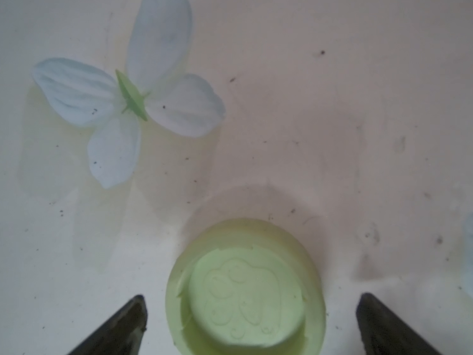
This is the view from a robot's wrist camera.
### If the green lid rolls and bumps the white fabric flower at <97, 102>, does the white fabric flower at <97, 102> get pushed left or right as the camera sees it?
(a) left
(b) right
(a)

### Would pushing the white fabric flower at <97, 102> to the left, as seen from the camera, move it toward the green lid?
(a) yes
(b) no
(b)

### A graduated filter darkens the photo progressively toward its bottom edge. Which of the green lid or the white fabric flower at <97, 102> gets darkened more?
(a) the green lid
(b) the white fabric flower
(a)

